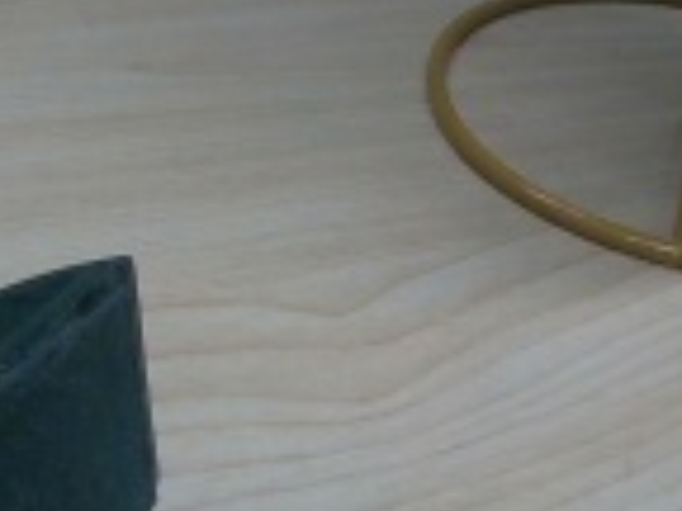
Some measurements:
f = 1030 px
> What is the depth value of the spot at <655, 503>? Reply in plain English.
Along the camera's viewing axis, the spot at <655, 503> is 17.8 cm out.
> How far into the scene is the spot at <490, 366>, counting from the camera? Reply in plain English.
The z-distance from the camera to the spot at <490, 366> is 20.5 cm.
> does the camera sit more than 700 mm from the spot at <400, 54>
no
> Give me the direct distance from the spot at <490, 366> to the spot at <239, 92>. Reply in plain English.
Measured in 3D, the distance from the spot at <490, 366> to the spot at <239, 92> is 11.8 cm.
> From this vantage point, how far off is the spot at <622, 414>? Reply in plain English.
The range from the camera to the spot at <622, 414> is 19.5 cm.
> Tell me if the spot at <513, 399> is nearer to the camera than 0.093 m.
no
